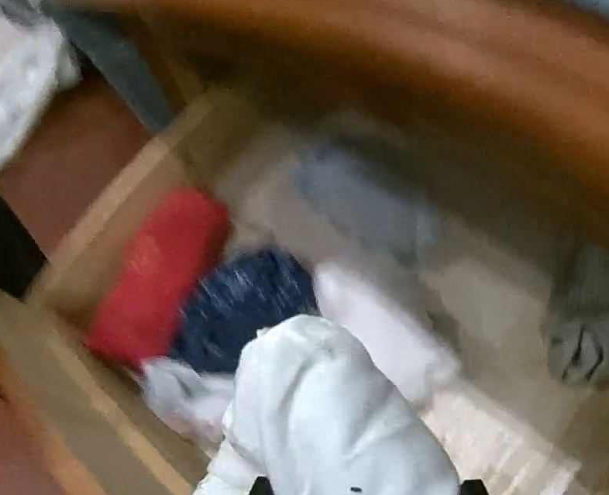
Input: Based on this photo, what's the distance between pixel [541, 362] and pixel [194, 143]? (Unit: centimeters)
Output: 31.0
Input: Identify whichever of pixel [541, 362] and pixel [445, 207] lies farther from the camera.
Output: pixel [445, 207]
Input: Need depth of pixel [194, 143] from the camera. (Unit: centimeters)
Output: 37.4
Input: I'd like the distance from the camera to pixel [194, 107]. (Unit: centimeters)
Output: 37.3
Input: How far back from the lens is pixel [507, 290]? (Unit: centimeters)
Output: 32.6
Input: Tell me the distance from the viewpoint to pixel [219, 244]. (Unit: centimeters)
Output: 36.6
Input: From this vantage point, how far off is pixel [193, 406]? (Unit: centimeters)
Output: 30.2
